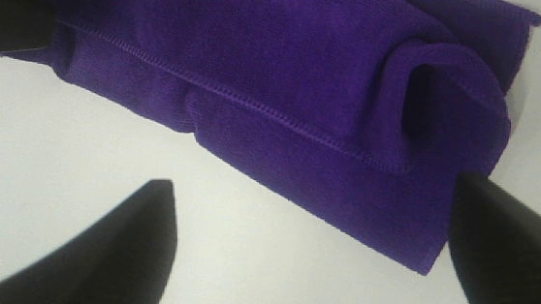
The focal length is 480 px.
- the purple towel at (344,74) forward offset from the fingertips along the gripper's pointing direction (mm): 128
- L/R of the purple towel w.r.t. gripper: right
